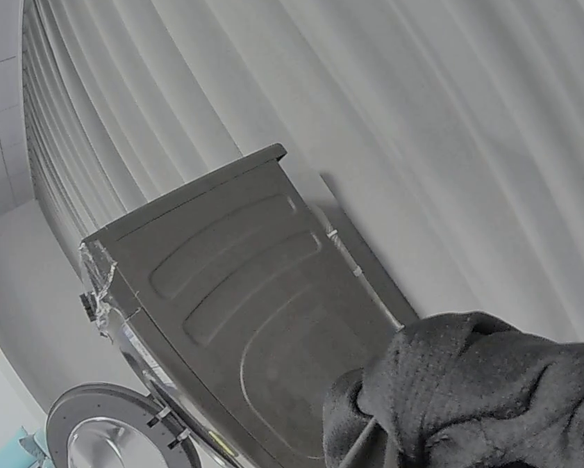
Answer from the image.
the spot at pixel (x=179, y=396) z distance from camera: 54.7 cm
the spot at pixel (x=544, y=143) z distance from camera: 48.1 cm
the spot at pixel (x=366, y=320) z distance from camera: 70.9 cm
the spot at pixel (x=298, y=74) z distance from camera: 81.6 cm
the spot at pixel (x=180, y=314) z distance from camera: 54.4 cm
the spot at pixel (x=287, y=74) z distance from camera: 82.0 cm
